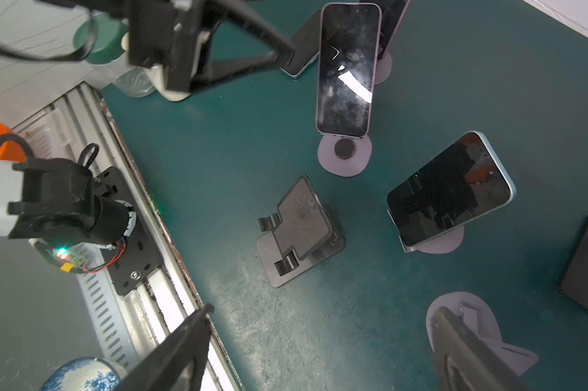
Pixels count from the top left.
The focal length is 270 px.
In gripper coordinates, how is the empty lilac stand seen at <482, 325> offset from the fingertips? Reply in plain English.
To touch the empty lilac stand, the robot must shift its gripper 19.5 centimetres to the right, 21.1 centimetres down and 14.4 centimetres forward.
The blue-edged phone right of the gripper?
Yes.
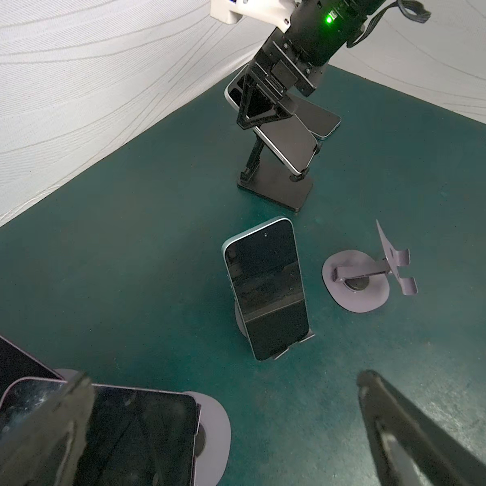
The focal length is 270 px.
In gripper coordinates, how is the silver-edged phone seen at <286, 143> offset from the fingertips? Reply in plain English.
To touch the silver-edged phone seen at <286, 143>, the robot must shift its gripper 9.1 centimetres to the right, 2.3 centimetres up and 32.3 centimetres forward.
